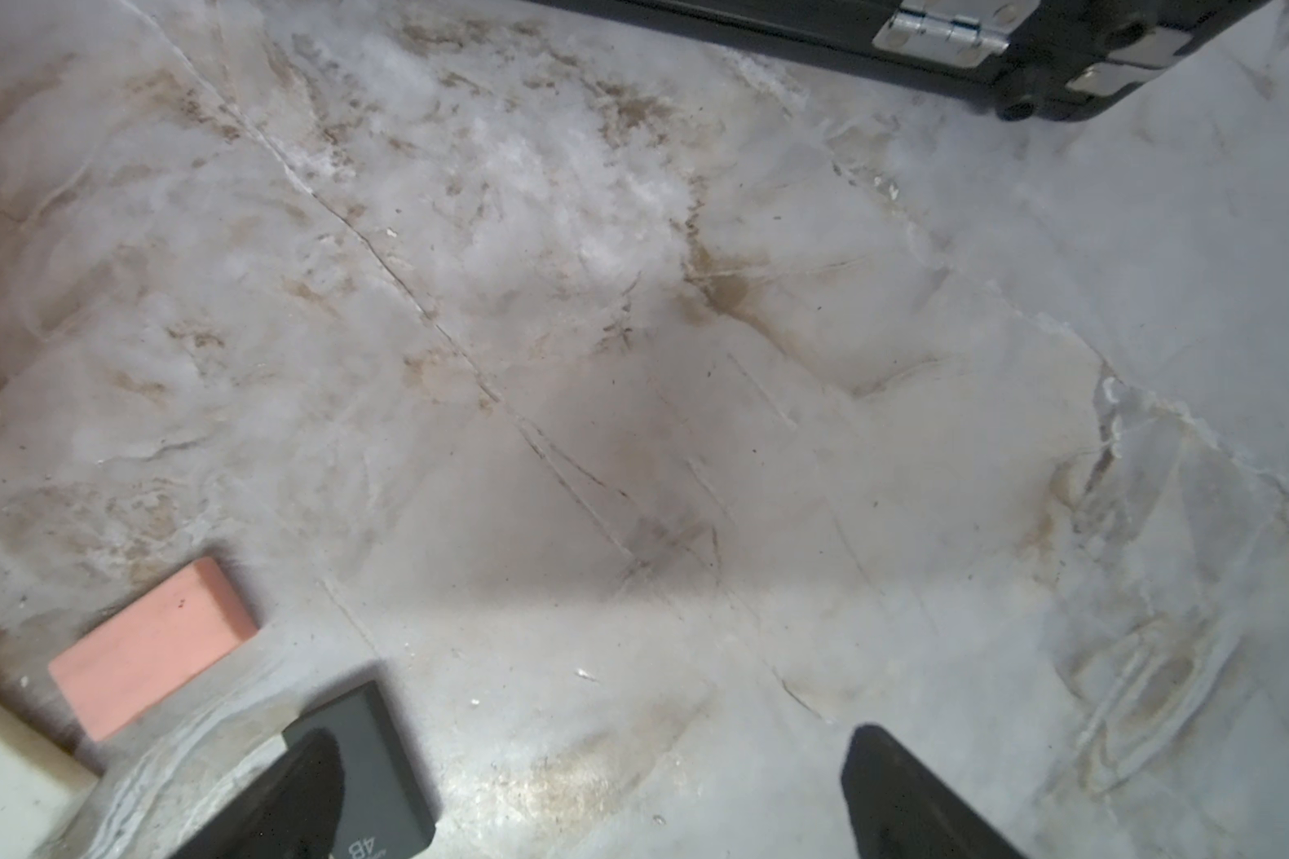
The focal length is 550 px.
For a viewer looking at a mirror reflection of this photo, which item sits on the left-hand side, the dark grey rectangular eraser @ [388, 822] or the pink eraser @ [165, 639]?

The dark grey rectangular eraser

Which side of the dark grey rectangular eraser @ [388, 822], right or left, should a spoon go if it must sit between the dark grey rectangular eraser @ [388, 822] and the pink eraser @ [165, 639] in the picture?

Left

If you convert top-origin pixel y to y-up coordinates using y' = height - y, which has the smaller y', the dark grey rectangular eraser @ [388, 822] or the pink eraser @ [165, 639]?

The dark grey rectangular eraser

